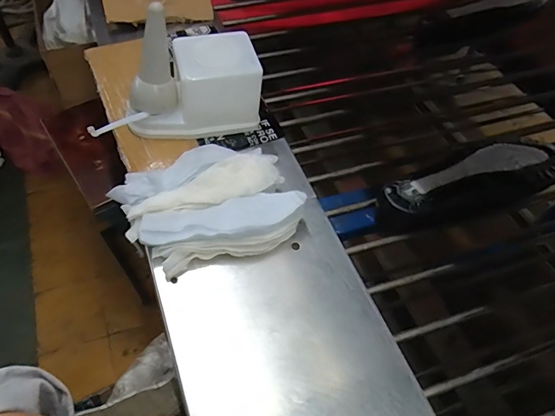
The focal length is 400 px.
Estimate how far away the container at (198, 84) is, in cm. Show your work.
Edges: (87, 128), (257, 127)
Actual size ≈ 23.3 cm
Size in the image = √((257 - 87)² + (128 - 127)²) = 170 px
Depth = focal length × actual size / size in the image = 400 × 23.3 / 170 = 54.8 cm
